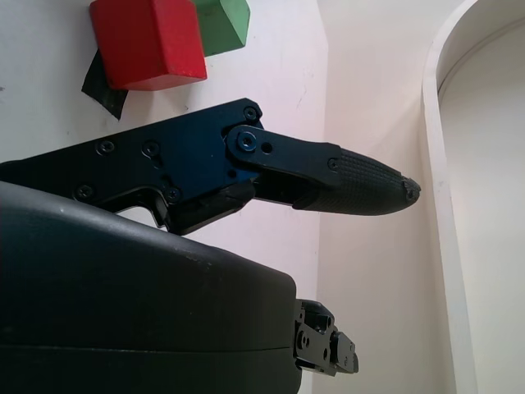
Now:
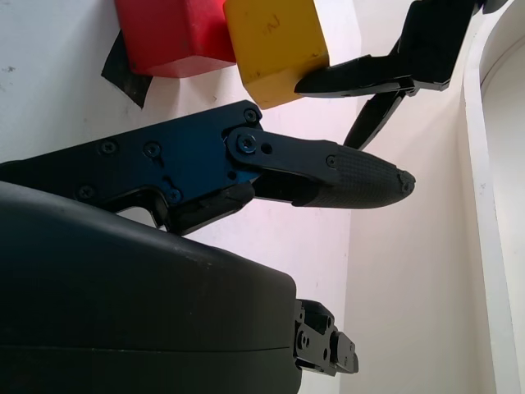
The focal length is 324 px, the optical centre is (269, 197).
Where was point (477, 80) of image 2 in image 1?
[435, 85]
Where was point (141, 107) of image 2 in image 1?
[118, 118]
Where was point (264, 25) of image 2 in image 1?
moved
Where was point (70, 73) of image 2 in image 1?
[52, 90]
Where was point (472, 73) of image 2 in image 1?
[429, 79]
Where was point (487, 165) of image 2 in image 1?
[444, 163]
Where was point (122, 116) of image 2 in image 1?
[101, 127]
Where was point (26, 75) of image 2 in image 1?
[13, 94]
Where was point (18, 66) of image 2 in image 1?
[7, 86]
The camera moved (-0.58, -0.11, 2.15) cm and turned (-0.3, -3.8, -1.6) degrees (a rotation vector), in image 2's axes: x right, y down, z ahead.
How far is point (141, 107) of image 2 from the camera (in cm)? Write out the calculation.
Same point in image 1: (118, 118)
Lens distortion: small
Corrected for the turn = (118, 118) rotated by (0.3, 3.8, 1.6) degrees = (145, 115)
Shift in y = 115 − 107 = 8 px, too small to triangulate
Depth by eye ≈ 18.2 cm
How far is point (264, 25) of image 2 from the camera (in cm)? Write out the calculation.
Same point in image 1: it moved, so can't triangulate
Depth by eye ≈ 16.2 cm
